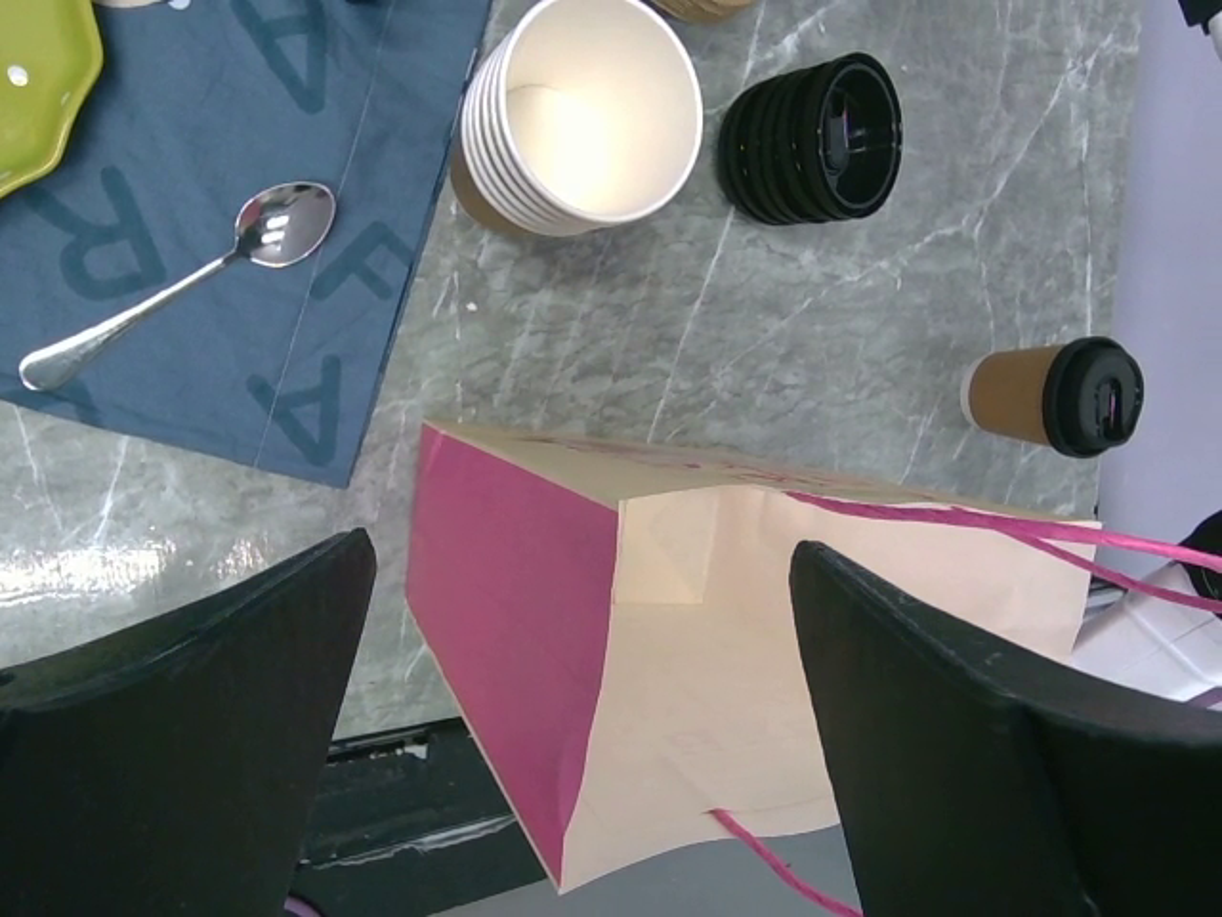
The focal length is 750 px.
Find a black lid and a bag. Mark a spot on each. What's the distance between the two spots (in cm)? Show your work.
Black lid: at (1096, 386), depth ≈ 52.0 cm
Bag: at (600, 583), depth ≈ 20.2 cm
Difference across the image ≈ 35.6 cm
Depth difference = 52.0 - 20.2 = 31.8 cm
Straight-line distance = √(difference across the image² + depth difference²) = √(35.6² + 31.8²) = 47.7 cm
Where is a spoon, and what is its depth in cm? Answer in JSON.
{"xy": [281, 228], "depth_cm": 37.7}
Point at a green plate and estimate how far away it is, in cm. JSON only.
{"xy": [48, 37], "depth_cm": 33.2}
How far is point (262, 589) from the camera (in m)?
0.108
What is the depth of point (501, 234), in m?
0.440
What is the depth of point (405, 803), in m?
0.463
